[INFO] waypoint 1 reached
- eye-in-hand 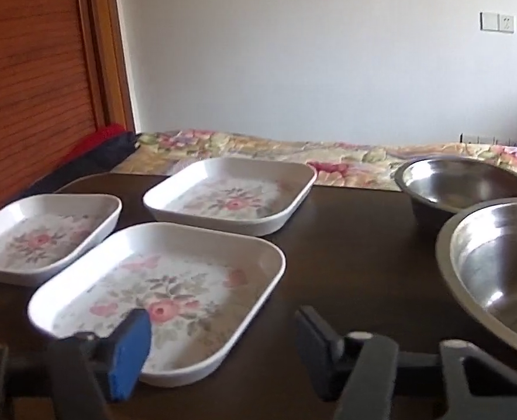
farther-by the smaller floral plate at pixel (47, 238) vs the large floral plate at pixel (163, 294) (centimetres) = 8.9
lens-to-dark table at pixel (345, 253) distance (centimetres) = 33.6
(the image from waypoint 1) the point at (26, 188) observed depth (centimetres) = 106.5
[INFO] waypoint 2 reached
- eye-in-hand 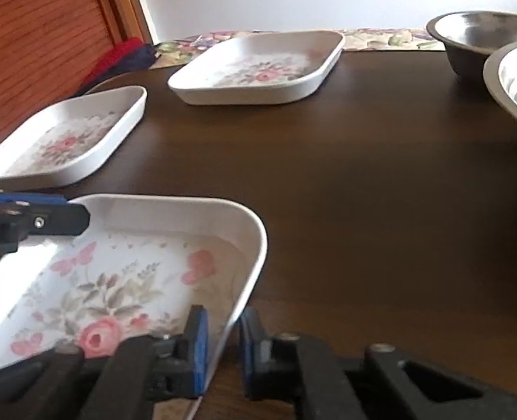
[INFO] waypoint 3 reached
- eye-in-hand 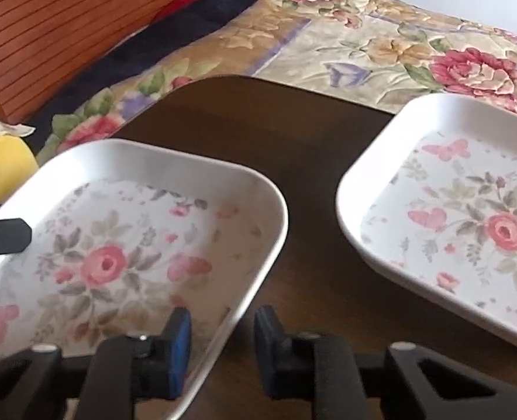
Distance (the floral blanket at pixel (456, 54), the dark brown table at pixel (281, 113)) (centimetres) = 79.6
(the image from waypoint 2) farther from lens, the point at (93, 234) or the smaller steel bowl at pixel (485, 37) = smaller steel bowl at pixel (485, 37)
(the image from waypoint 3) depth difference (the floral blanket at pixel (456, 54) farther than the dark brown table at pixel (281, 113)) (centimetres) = 59.5
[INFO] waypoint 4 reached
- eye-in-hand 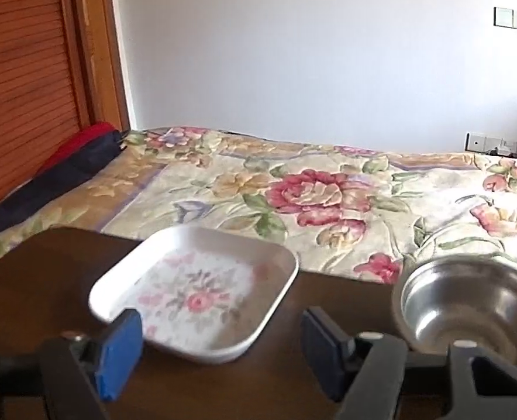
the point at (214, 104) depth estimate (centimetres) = 220.8
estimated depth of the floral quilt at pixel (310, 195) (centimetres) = 108.7
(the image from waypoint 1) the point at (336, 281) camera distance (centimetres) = 30.4
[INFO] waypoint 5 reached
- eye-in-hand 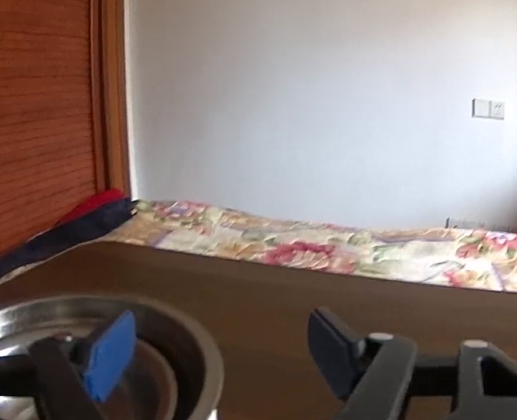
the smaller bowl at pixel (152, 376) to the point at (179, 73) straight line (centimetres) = 229.7
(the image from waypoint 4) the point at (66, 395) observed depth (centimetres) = 6.6
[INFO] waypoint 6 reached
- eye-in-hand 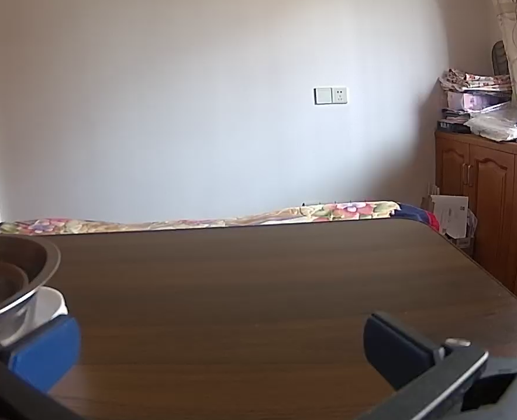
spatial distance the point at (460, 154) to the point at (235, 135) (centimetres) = 115.6
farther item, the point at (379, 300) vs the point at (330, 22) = point at (330, 22)
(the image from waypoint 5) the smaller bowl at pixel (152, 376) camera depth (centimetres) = 23.1
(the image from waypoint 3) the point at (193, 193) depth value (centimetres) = 22.9
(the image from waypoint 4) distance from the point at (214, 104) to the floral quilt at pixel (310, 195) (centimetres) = 128.2
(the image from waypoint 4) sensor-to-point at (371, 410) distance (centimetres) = 6.5
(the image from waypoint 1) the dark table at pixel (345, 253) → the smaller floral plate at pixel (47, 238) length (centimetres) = 27.7
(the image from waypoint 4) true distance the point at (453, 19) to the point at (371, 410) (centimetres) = 199.6
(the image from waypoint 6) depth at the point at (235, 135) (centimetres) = 224.0
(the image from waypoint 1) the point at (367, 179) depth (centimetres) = 115.8
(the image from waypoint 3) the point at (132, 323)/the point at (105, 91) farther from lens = point at (105, 91)
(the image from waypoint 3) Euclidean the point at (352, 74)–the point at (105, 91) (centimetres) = 46.8
